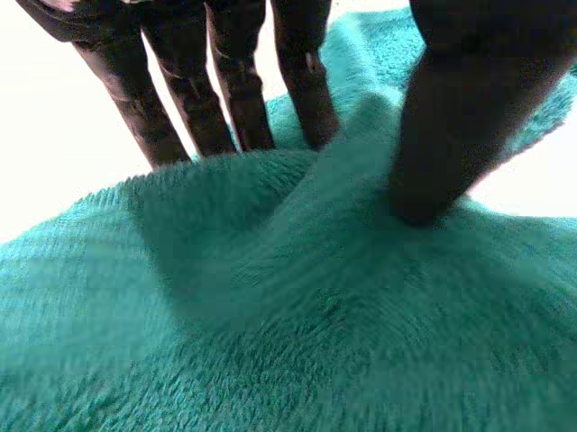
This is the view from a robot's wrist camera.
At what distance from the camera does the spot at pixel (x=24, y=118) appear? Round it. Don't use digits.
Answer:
fifty-four centimetres
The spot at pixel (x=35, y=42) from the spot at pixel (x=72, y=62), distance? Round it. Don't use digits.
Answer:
five centimetres
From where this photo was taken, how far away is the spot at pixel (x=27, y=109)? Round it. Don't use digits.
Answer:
fifty-four centimetres
